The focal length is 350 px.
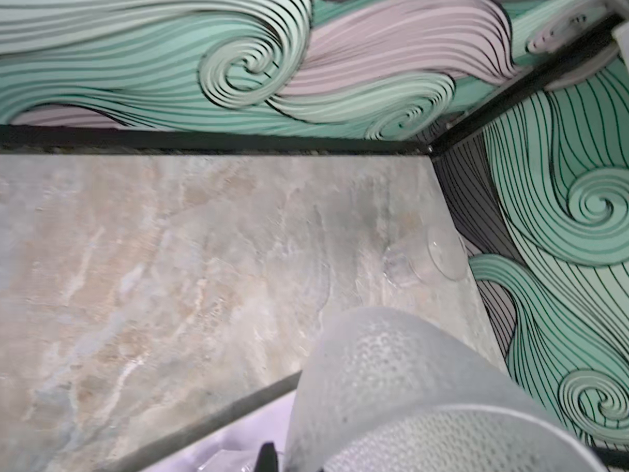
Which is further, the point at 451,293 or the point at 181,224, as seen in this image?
the point at 451,293

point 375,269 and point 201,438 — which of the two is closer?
point 201,438

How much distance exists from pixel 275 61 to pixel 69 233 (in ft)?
0.912

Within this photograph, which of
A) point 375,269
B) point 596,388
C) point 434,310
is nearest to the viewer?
point 375,269

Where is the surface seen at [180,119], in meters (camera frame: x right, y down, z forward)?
(-0.167, -0.132, 0.425)

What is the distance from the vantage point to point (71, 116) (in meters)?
0.352

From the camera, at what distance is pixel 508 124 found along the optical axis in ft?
2.241

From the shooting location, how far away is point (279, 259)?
1.431 ft

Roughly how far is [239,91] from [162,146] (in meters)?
0.111

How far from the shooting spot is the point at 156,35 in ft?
1.052

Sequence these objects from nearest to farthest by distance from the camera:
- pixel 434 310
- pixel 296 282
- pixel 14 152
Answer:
pixel 14 152 < pixel 296 282 < pixel 434 310

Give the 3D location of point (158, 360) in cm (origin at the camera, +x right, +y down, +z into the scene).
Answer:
(-15.1, 11.3, 31.8)

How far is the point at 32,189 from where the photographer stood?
12.00 inches

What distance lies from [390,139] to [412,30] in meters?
0.255

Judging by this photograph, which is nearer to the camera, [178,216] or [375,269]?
[178,216]

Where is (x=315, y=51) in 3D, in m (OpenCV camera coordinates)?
(-0.002, -0.198, 0.420)

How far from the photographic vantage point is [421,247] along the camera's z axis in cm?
60.7

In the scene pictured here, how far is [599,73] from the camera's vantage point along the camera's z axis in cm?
58.7

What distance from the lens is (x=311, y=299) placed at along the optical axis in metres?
0.444

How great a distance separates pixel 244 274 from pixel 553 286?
0.561m

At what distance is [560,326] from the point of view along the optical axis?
646mm

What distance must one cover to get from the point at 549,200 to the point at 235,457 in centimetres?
63.2

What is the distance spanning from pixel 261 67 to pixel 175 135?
13.1 cm
